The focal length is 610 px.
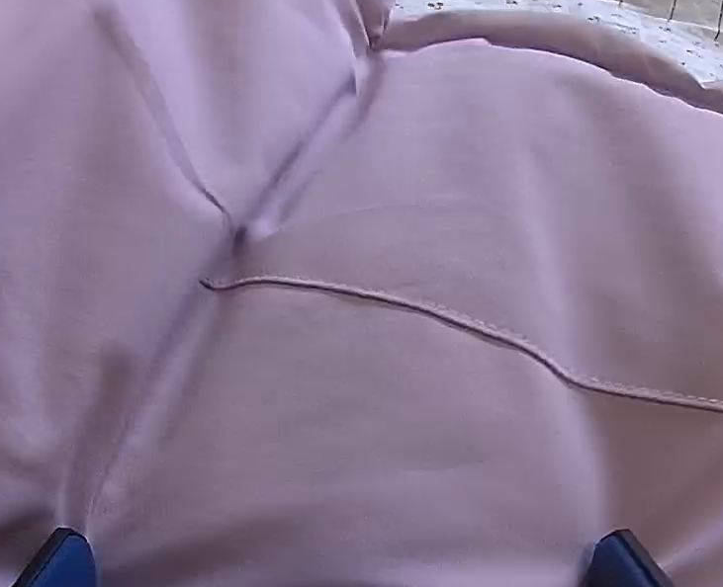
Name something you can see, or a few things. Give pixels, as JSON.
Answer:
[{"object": "large lilac cloth", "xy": [438, 338]}]

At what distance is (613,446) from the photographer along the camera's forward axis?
4.58 inches

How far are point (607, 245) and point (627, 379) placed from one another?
1.41 inches

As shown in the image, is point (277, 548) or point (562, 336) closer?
point (277, 548)

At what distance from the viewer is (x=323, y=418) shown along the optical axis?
0.398ft

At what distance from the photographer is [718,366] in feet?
0.40

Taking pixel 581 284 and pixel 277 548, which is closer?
pixel 277 548

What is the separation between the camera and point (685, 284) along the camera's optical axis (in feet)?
0.43

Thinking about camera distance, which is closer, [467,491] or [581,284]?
[467,491]

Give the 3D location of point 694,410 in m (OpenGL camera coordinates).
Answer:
(0.073, -0.023, -0.117)

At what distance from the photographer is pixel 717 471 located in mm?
109

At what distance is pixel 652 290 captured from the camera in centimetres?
13.3

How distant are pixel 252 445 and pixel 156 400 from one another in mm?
25

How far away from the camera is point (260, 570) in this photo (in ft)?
0.34

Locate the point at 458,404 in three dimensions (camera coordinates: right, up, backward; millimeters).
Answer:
(20, -22, -121)

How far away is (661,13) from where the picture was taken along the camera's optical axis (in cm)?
49.3

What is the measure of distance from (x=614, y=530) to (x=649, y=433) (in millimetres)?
22

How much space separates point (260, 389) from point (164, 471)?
0.03 meters
